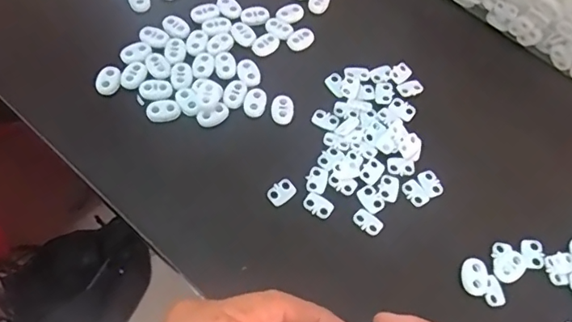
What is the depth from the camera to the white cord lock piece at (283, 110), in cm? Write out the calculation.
Edges: (282, 94), (282, 125)
Physical size across the view ≈ 2.1 cm
Size in the image = 125 - 94 = 31 px
Focal length ≈ 520 px
Distance from the camera = focal length × physical size / size in the image = 520 × 2.1 / 31 = 35.2 cm
